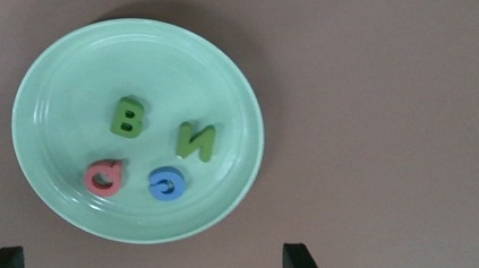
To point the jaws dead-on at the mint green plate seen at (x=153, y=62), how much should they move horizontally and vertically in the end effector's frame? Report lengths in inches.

0.4 inches left; 2.5 inches up.

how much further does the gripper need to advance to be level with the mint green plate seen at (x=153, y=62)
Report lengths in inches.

7.4 inches.

